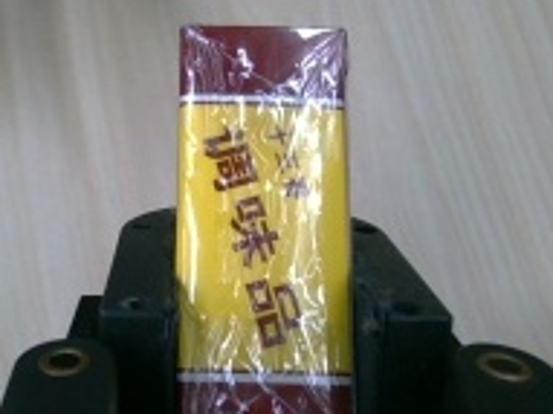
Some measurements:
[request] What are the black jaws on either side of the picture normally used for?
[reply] Gripping and holding objects
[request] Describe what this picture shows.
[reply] A shiny, plastic-wrapped yellow and dark red box with Chinese characters sits between two black gripper jaws, above a pale wood-grain surface.
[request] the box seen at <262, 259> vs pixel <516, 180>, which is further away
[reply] Pixel <516, 180> lies farther out.
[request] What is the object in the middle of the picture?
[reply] A box of seasoning
